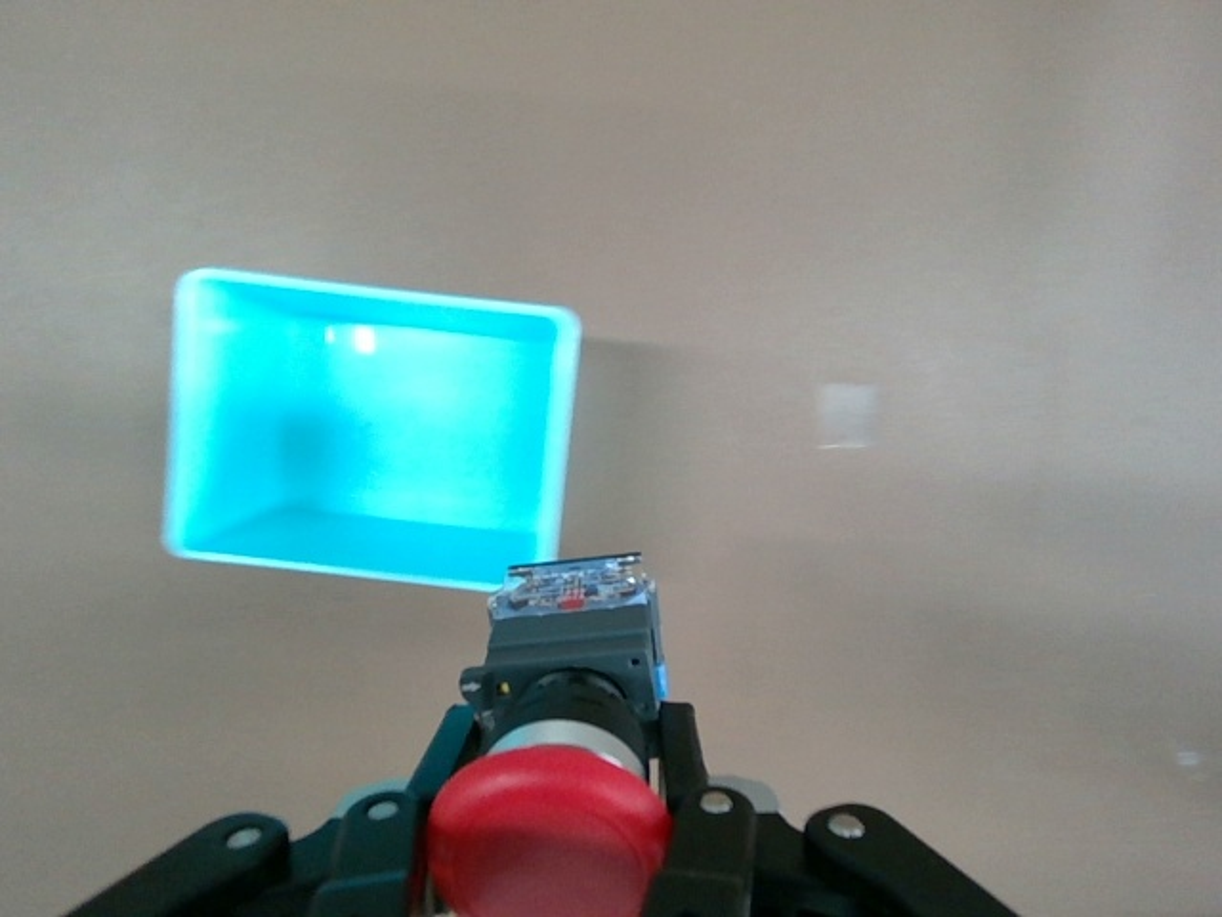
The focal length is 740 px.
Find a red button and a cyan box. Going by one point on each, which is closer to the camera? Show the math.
Red button: pixel (541, 831), depth ≈ 11.0 cm
Cyan box: pixel (363, 430), depth ≈ 34.4 cm
Depths: 11.0 < 34.4
Closer to the camera: red button
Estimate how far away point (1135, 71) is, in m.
0.328
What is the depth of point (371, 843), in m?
0.106
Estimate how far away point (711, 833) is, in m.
0.106
